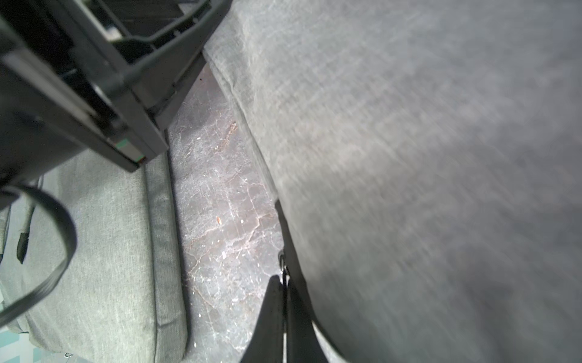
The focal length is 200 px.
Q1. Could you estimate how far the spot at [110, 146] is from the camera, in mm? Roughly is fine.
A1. 105 mm

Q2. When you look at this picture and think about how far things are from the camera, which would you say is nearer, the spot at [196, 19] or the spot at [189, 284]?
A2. the spot at [196, 19]

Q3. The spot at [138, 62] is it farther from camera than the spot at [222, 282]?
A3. no

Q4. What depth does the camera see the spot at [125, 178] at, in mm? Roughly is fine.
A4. 178 mm

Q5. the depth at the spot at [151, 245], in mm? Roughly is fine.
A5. 169 mm

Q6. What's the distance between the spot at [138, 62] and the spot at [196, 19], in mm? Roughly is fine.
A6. 39 mm

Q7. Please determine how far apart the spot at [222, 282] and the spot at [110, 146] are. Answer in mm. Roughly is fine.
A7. 114 mm

